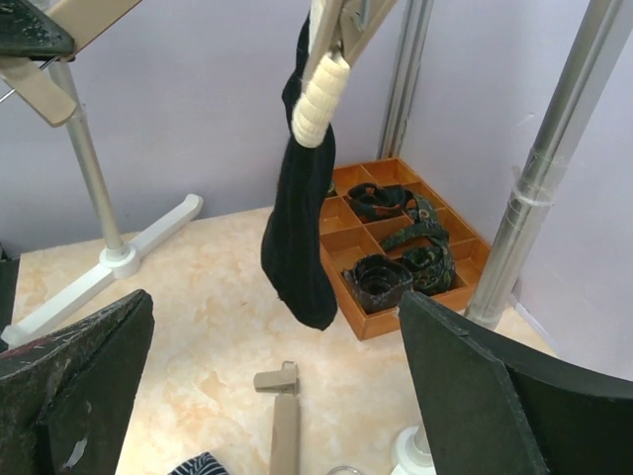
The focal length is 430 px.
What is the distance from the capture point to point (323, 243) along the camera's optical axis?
27.28 inches

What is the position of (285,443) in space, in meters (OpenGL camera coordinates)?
(-0.035, -0.231, -0.474)

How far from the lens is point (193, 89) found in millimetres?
659

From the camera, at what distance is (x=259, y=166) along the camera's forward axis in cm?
79.7

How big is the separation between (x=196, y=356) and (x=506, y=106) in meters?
0.551

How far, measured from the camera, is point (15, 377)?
0.071 metres

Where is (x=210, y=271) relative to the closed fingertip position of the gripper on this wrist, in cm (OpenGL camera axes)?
(-15.5, -3.2, -51.8)

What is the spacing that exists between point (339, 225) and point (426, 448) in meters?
0.404

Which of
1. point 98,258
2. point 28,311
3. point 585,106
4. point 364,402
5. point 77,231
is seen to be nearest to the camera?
point 585,106

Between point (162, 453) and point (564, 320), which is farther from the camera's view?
point (564, 320)

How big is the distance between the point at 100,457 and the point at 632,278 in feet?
1.888

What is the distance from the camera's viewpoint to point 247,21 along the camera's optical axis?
62.6cm

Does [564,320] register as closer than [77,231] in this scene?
Yes

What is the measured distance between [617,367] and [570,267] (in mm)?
130

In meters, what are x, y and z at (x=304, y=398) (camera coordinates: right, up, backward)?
(-0.016, -0.198, -0.524)

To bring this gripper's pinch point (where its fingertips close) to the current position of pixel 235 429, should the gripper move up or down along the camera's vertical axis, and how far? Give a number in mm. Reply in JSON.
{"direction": "down", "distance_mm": 201}

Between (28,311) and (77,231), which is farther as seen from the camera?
(77,231)

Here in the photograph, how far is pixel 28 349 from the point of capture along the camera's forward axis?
88 mm

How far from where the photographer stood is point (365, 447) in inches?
19.14

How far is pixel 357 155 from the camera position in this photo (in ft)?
2.877

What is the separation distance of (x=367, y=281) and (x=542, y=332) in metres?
0.264

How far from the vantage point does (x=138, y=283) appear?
2.083 feet

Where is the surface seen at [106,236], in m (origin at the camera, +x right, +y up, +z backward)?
(-0.308, 0.002, -0.607)

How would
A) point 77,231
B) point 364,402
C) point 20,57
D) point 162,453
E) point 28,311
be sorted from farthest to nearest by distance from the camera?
1. point 77,231
2. point 28,311
3. point 364,402
4. point 162,453
5. point 20,57

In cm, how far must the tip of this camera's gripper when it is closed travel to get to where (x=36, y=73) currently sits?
23.4

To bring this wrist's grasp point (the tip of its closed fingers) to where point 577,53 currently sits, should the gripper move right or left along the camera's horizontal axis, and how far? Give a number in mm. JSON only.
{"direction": "right", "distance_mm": 133}

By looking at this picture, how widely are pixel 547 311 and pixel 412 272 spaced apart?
0.200 m
